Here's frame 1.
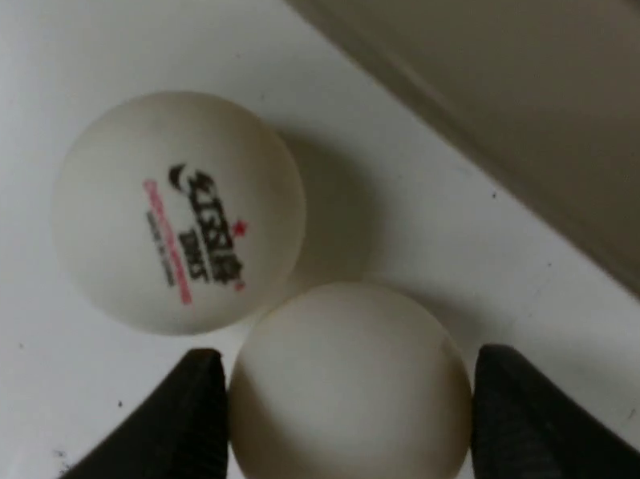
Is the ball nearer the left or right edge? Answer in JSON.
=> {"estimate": "left"}
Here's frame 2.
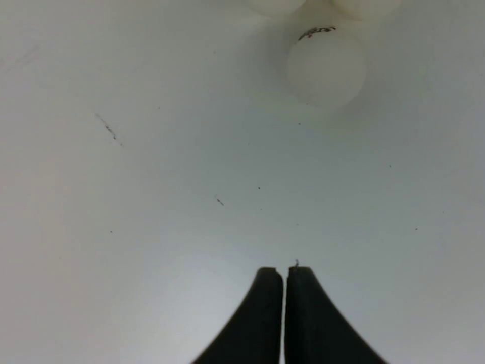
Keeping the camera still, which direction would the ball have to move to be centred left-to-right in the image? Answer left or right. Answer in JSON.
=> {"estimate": "left"}
